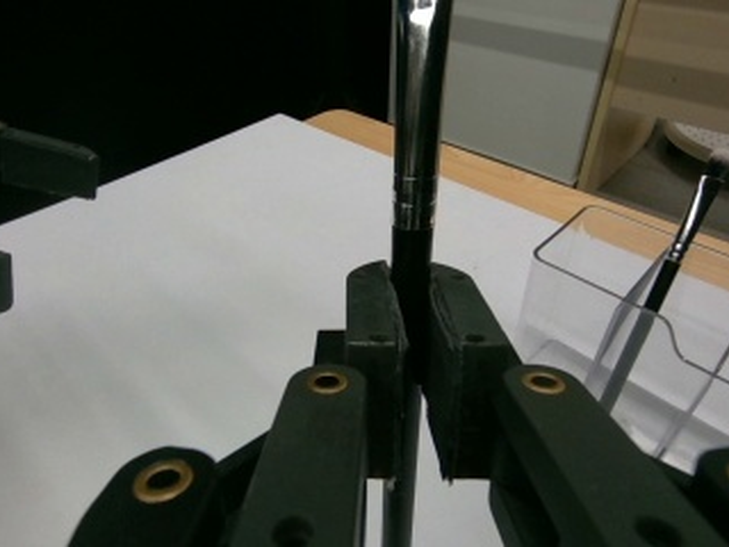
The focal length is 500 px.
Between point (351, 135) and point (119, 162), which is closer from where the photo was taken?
point (351, 135)

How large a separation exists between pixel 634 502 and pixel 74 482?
0.29 metres

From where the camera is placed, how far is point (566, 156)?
1.47 metres

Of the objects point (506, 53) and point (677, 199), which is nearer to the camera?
point (506, 53)

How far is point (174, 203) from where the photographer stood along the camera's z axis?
465 millimetres

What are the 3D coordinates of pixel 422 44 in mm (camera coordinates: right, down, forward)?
(8, -34, 72)

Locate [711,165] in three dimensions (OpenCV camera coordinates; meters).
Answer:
(0.154, -0.048, 0.219)

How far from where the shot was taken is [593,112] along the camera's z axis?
1.37 metres

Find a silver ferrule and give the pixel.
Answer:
(411, 126)

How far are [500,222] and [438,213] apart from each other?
0.05m

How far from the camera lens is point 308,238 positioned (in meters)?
0.42

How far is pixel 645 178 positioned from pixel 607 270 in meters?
1.64

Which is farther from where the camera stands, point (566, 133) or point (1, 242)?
point (566, 133)

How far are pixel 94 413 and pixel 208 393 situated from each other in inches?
2.59

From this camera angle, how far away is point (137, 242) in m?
0.42

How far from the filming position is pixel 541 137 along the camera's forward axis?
1487 mm

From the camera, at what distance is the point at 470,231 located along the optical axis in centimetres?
41.6

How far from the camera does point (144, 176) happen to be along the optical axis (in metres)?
0.51
